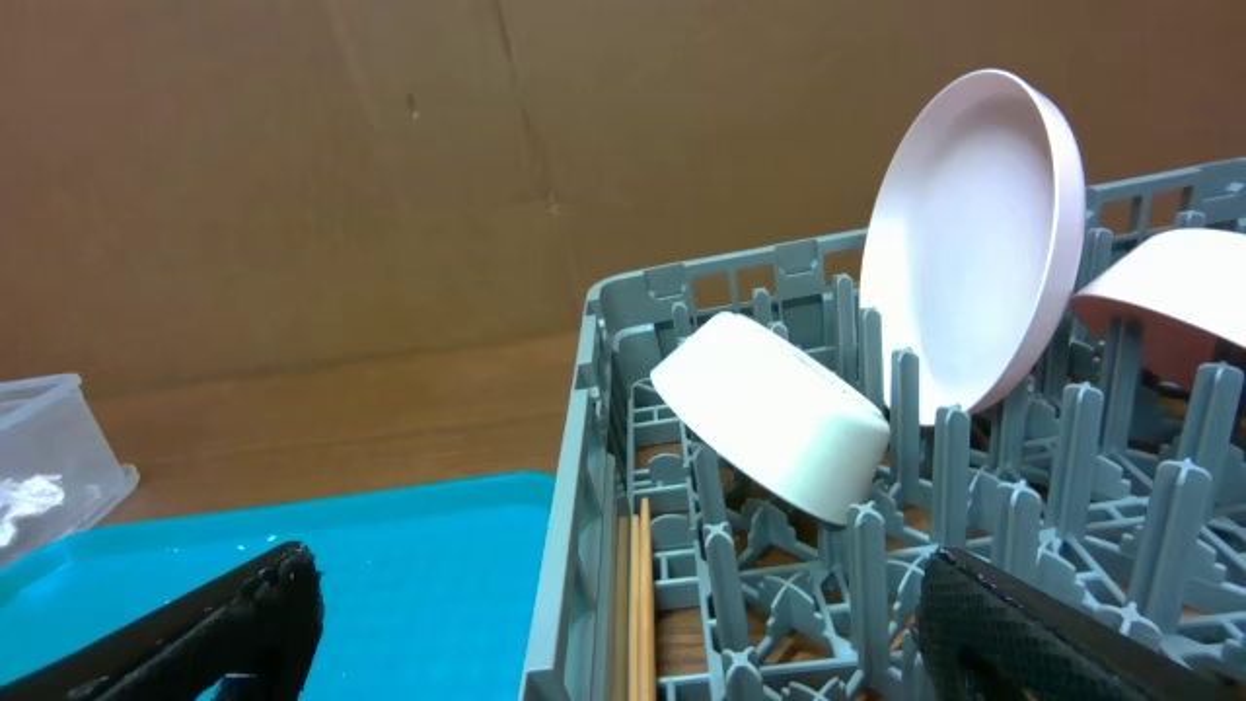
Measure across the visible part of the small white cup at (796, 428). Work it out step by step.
Physical size ≈ 10.1 cm
Edges: (682, 347), (870, 481)
Apparent size = √((870 − 682)² + (481 − 347)²) = 231 px
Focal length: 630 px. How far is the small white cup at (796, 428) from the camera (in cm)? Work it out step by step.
Distance = focal length × physical size ÷ apparent size = 630 × 10.1 ÷ 231 = 27.5 cm
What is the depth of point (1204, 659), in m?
0.229
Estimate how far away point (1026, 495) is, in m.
0.213
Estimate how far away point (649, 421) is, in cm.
45.6
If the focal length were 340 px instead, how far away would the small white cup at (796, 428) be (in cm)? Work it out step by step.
Distance = focal length × physical size ÷ apparent size = 340 × 10.1 ÷ 231 = 14.9 cm
